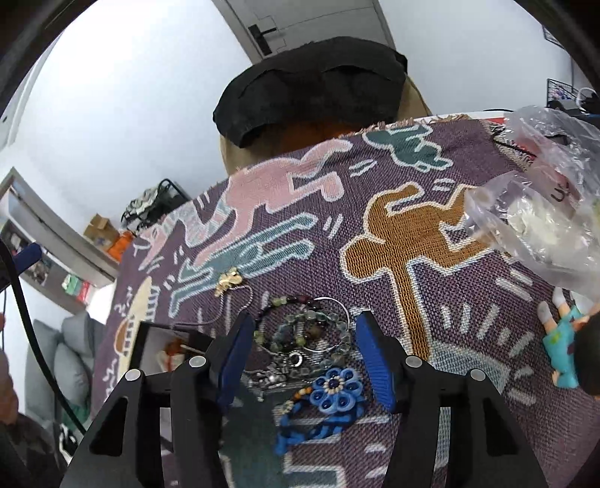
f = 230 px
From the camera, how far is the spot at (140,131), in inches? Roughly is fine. It's about 47 inches away.
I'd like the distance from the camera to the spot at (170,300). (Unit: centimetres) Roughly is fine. Depth: 30 centimetres.
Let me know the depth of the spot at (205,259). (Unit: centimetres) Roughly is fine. About 31 centimetres from the camera.
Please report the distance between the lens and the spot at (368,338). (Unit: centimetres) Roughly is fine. The depth is 9 centimetres.
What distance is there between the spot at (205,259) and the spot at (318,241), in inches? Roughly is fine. 7 inches
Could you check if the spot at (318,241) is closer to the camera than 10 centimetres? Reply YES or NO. NO
